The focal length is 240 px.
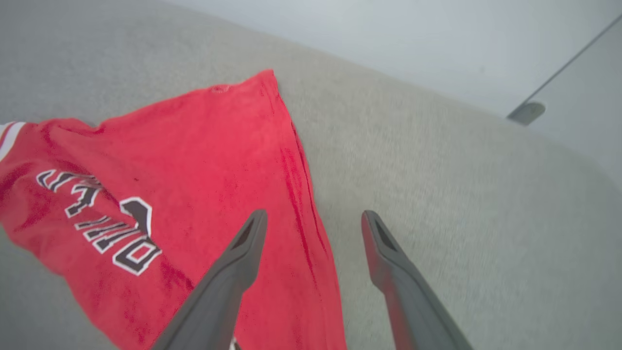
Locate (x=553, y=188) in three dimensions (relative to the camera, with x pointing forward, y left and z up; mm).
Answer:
(275, -288, -17)

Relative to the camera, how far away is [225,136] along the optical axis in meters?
0.251

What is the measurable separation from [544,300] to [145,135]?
42.0cm

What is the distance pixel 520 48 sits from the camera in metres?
0.363

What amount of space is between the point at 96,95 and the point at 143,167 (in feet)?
0.458

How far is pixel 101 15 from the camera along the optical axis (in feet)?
1.115

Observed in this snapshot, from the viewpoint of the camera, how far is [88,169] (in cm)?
20.7

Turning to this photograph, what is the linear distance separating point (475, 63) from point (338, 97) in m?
0.298

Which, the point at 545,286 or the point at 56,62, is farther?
the point at 56,62

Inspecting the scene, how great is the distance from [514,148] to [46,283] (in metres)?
0.516

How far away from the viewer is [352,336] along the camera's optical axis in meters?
0.199

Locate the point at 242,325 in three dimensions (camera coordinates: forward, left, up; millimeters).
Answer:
(176, 50, -110)

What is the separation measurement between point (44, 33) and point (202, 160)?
34.4 cm

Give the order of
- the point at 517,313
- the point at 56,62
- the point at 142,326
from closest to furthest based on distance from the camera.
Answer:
the point at 142,326
the point at 517,313
the point at 56,62

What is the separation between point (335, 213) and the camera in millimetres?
234

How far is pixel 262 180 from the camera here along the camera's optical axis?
0.234 meters

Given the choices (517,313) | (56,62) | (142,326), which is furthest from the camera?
(56,62)

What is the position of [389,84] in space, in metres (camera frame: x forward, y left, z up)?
(0.316, -0.105, 0.118)

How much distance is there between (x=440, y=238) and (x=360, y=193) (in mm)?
88

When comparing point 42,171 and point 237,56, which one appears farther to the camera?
point 237,56

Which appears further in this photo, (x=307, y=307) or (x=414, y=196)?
(x=414, y=196)

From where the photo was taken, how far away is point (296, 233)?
21.6 centimetres

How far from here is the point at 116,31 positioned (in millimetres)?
323
